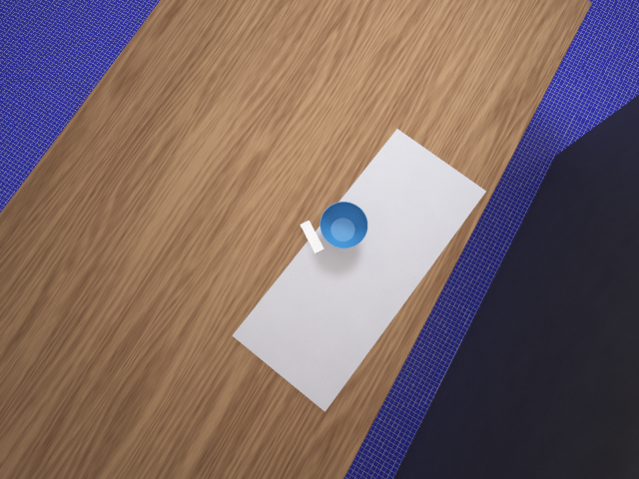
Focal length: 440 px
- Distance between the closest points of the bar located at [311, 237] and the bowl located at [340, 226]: 2.3 cm
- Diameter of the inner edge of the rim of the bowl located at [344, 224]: 9.5 cm
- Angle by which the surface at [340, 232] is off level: 0°
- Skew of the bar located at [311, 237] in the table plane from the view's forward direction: 27°
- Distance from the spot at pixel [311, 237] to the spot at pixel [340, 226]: 6.8 cm
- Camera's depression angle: 78°
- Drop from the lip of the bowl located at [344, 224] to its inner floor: 4.5 cm
